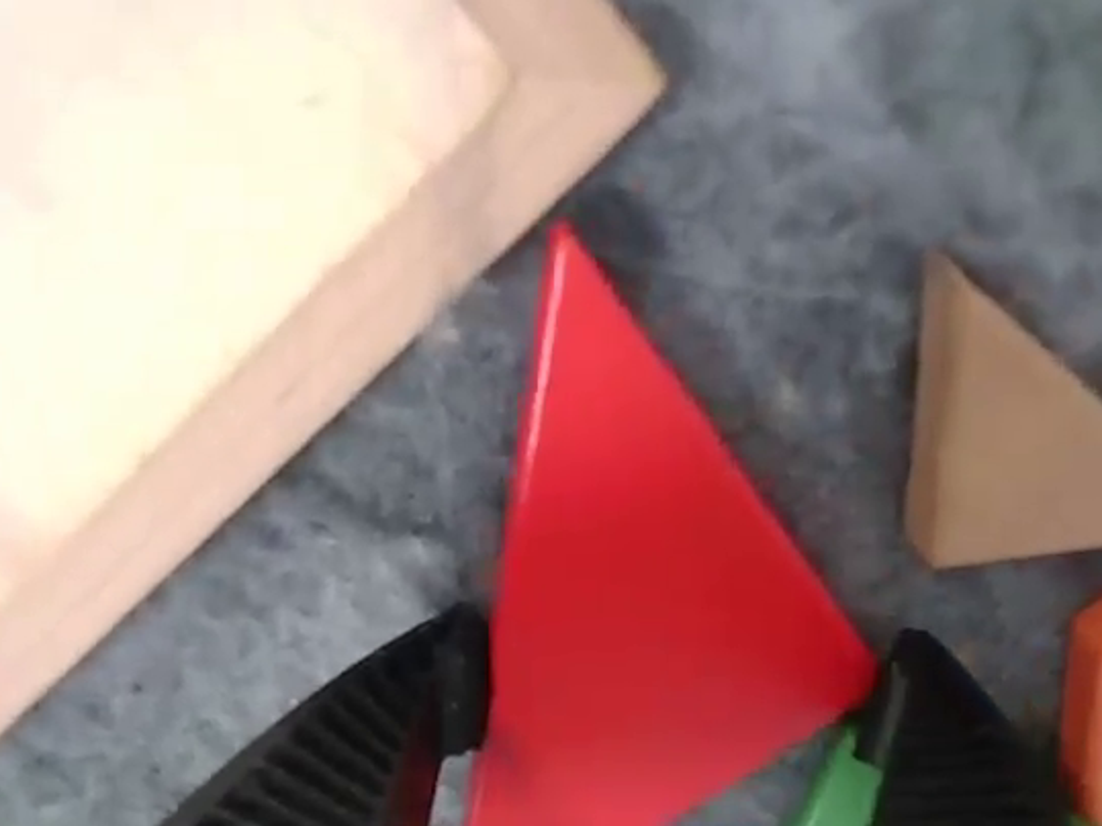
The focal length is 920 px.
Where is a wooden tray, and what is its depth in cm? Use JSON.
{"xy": [176, 219], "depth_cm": 9.6}
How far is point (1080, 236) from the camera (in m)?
0.096
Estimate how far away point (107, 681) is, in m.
0.121
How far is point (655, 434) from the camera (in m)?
0.101
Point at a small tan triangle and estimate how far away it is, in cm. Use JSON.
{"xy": [1025, 469], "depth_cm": 9.9}
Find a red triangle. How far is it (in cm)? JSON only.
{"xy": [671, 645], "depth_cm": 11.2}
